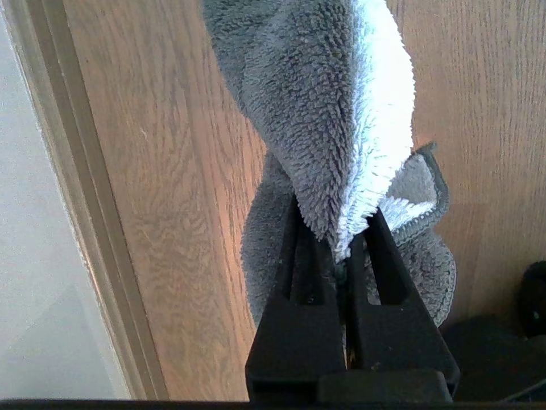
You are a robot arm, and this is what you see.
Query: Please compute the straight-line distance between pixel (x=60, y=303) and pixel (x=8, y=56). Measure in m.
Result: approx. 0.257 m
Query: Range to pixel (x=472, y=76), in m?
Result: approx. 0.405 m
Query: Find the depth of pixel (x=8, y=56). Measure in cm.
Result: approx. 36.8 cm
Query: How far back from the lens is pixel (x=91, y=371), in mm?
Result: approx. 477 mm
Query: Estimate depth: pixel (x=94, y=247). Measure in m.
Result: approx. 0.476 m
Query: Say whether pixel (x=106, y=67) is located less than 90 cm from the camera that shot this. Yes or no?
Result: yes
